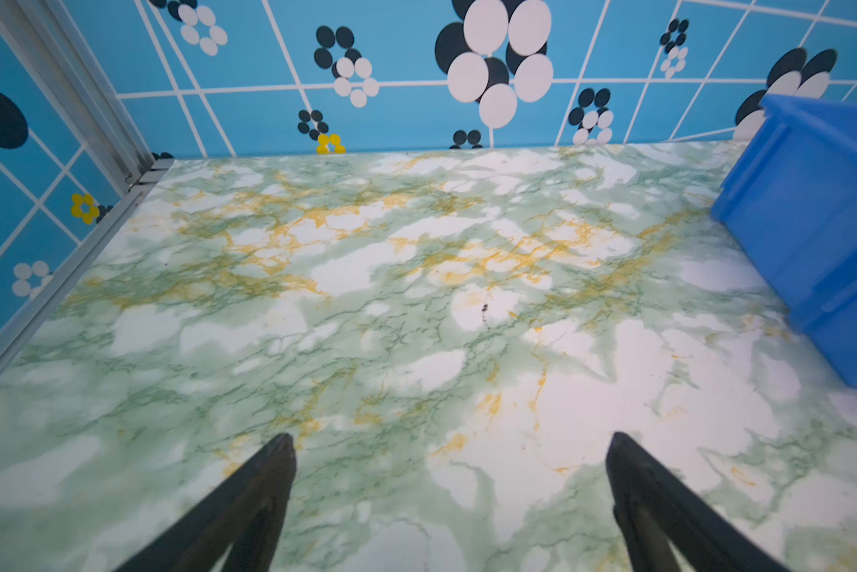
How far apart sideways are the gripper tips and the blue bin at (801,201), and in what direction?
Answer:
311 millimeters to the right.
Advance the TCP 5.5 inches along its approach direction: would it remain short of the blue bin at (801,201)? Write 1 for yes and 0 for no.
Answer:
1
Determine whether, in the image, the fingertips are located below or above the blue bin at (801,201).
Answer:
Below.
